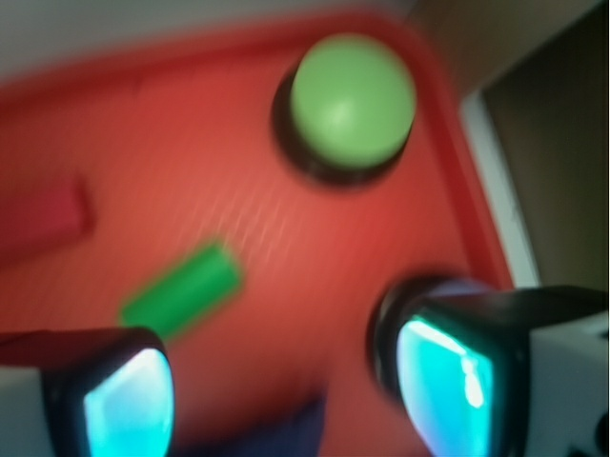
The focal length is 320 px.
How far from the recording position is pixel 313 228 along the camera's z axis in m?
0.19

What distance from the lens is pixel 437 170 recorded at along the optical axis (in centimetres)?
21.0

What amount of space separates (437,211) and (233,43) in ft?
0.55

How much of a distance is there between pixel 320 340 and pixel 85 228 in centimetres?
14.8

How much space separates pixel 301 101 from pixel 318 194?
0.186ft

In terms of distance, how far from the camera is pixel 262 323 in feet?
0.59

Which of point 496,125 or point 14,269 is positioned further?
point 496,125

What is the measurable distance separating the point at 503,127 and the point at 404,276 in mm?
135

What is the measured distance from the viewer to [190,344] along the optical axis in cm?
17.4

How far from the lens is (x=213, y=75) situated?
19.2cm

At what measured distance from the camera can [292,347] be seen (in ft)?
0.60

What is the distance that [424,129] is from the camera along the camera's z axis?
8.33 inches

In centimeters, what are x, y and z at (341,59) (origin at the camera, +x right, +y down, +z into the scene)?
(2.9, -9.6, 17.0)

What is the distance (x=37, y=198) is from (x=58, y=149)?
0.03 metres

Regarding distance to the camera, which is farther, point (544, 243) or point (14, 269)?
point (544, 243)

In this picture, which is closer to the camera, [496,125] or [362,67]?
[362,67]

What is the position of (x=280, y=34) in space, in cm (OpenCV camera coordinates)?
(-0.6, -12.3, 18.9)

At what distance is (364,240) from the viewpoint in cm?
19.7

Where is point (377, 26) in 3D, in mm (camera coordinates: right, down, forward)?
(58, -137, 199)

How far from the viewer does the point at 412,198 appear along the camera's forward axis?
0.672 ft

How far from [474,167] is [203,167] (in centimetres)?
17.0
